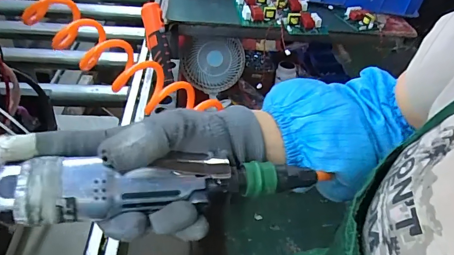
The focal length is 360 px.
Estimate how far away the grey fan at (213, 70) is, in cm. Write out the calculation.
Edges: (181, 62), (245, 62)
Physical span ≈ 20.8 cm
Span in pixels = 245 − 181 = 64 px
Depth = focal length × physical span / span in pixels = 360 × 20.8 / 64 = 117.0 cm
